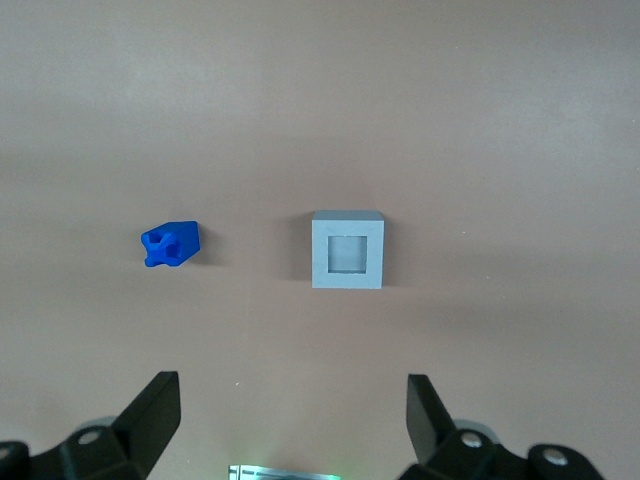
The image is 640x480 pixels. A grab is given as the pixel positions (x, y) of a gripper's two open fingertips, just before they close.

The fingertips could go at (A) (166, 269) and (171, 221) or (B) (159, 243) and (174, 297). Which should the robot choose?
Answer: A

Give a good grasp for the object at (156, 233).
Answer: [[159, 217], [176, 272]]

